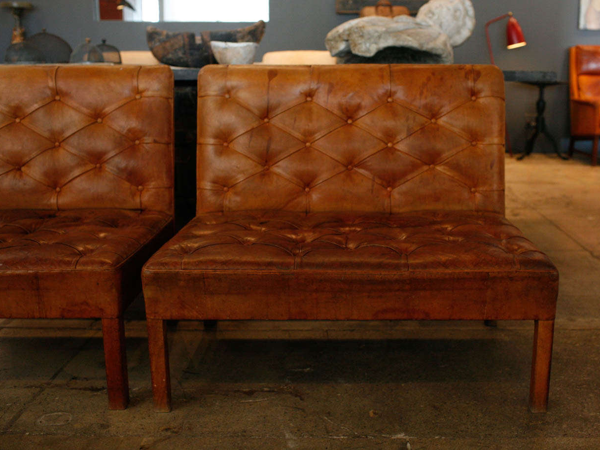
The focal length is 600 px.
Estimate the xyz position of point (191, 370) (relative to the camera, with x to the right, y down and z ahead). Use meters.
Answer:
(-0.29, 0.39, 1.62)

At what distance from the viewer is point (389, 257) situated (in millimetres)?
1330

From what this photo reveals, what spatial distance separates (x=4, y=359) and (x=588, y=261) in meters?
2.24

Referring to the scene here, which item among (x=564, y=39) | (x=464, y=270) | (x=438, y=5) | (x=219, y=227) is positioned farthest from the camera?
(x=564, y=39)

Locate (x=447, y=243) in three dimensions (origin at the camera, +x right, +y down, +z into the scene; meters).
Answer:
(0.35, 0.04, 1.41)

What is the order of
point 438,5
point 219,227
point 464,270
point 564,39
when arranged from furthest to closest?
point 564,39, point 438,5, point 219,227, point 464,270

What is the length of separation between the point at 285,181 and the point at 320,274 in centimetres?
54

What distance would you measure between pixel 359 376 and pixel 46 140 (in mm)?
1167

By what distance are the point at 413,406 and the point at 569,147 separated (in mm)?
5541

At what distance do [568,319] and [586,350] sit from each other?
0.24 m

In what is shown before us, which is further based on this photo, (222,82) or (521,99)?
(521,99)

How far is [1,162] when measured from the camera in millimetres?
1834

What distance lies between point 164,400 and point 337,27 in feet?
5.14

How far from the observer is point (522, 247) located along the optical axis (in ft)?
4.55

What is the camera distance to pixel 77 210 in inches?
71.5

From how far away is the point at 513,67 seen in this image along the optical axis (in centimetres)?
640

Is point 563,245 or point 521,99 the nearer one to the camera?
point 563,245

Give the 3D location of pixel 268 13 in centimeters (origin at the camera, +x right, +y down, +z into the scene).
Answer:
(-33, -229, 647)

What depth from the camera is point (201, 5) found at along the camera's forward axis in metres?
6.87

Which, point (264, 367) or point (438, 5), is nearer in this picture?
point (264, 367)

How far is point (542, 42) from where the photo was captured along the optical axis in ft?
20.9

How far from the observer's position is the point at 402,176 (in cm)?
180

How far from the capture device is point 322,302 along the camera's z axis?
134cm
